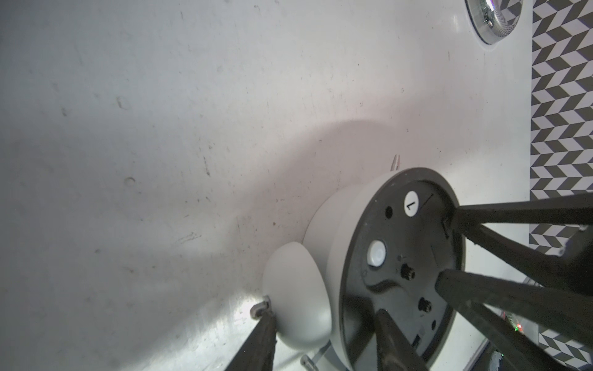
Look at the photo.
(1) distance from camera to the spot at pixel (266,189)?
Solution: approximately 12.1 cm
(2) Can you tell how far the spot at pixel (148,104) is from the camera?
Solution: approximately 9.1 cm
(3) what is distance between the spot at pixel (266,189) and the spot at pixel (390,77)
Solution: approximately 14.2 cm
(4) Tell me which of the spot at pixel (276,37) and the spot at pixel (390,77) is more distant from the lens.
Solution: the spot at pixel (390,77)
(5) At what distance from the camera does the spot at pixel (532,232) appear?
Solution: approximately 47.2 cm
